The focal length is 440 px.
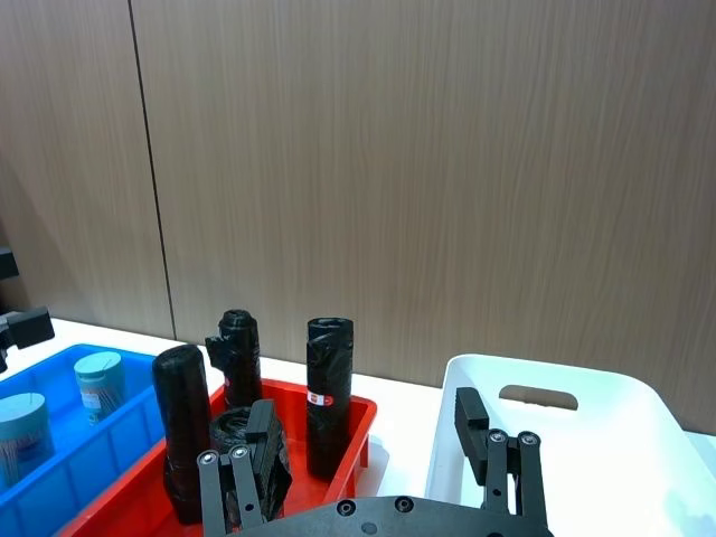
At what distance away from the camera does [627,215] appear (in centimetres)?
47.7

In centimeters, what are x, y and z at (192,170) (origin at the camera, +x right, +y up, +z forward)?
(-23.6, 14.3, 63.7)

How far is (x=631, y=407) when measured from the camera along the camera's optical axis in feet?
1.39

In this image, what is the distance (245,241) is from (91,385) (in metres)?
0.27

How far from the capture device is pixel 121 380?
0.52 m

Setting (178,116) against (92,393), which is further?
(178,116)

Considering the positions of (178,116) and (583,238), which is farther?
(178,116)

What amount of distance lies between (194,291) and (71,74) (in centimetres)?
36.8

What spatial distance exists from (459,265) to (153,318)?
20.37 inches

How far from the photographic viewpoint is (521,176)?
500mm

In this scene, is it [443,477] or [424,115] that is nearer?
[443,477]

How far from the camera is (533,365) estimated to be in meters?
0.45

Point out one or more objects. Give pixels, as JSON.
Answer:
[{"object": "white box", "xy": [558, 391]}]

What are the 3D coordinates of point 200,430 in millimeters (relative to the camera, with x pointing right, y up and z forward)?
(-133, -138, 377)

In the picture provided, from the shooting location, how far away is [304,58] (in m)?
0.54

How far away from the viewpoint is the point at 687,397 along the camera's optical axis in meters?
0.51

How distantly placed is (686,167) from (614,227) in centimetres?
8.6

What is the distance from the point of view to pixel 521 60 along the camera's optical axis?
465mm
